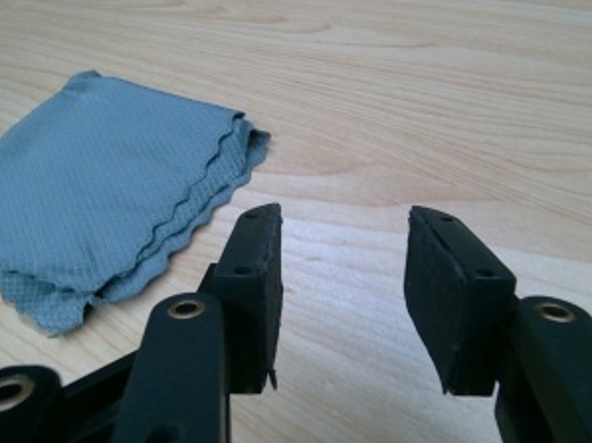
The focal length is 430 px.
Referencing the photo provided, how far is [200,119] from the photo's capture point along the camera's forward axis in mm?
217

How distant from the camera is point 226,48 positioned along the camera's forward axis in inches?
10.56

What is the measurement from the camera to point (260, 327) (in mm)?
77

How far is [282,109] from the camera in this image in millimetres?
225

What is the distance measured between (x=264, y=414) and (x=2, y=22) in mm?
362

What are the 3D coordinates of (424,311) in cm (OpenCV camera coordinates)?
(2.8, 2.0, 9.3)

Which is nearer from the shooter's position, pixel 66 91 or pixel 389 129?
pixel 389 129

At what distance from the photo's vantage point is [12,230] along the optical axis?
0.652ft

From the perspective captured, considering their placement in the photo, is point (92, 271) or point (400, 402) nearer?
point (400, 402)

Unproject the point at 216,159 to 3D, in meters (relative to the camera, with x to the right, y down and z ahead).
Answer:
(-0.037, -0.029, 0.206)

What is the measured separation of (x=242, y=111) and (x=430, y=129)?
91 millimetres

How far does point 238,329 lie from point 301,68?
19.8cm

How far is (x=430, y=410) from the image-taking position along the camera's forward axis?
130 millimetres

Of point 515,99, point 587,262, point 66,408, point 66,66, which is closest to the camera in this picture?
point 66,408

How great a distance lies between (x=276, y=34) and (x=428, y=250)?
0.22 meters

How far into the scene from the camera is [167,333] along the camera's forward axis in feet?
0.21

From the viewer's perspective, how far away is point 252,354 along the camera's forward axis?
7.8cm

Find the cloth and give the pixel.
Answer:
[78,206]
